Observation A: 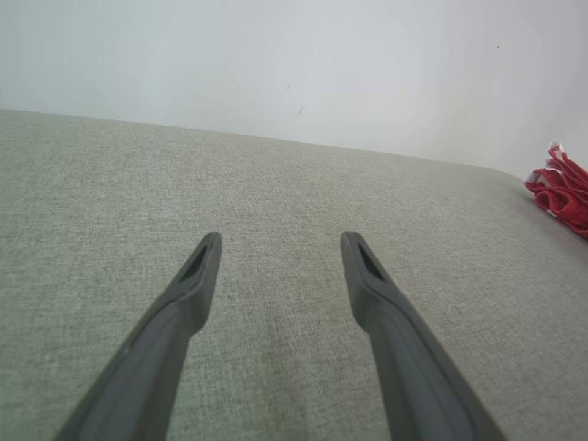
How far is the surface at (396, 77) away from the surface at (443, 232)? Around 0.423 metres
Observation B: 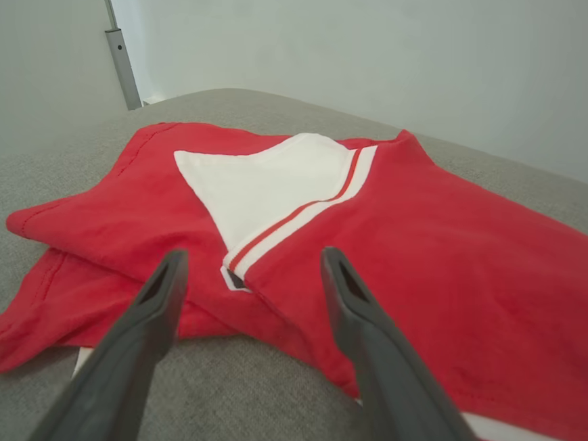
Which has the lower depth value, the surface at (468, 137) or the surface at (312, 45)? The surface at (468, 137)
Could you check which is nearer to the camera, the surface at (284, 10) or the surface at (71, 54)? The surface at (284, 10)
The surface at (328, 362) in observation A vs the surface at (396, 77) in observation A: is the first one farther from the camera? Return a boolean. False
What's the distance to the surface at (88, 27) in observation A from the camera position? Around 0.351 metres
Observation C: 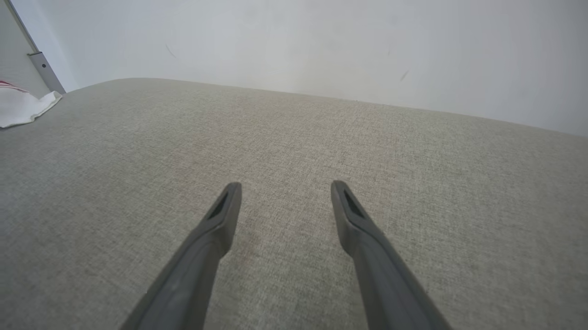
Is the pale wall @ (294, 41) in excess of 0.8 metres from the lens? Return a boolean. False
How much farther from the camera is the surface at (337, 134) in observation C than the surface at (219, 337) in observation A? 0.078 metres
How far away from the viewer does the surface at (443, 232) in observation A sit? Around 0.253 metres
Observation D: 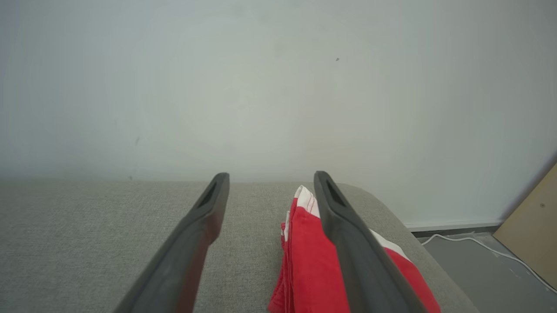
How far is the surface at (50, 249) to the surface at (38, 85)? Around 0.316 metres
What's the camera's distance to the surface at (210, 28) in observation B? Around 0.683 metres
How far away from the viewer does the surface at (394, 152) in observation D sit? Around 0.552 metres
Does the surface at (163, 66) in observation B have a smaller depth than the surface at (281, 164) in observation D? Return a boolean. False
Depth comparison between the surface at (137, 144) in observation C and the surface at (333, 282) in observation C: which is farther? The surface at (137, 144) in observation C
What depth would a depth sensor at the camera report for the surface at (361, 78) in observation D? Around 0.440 metres
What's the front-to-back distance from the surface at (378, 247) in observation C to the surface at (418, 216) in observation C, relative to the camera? Around 0.053 metres
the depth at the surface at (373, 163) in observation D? Around 0.559 metres
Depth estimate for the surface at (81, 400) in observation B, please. Around 0.057 metres
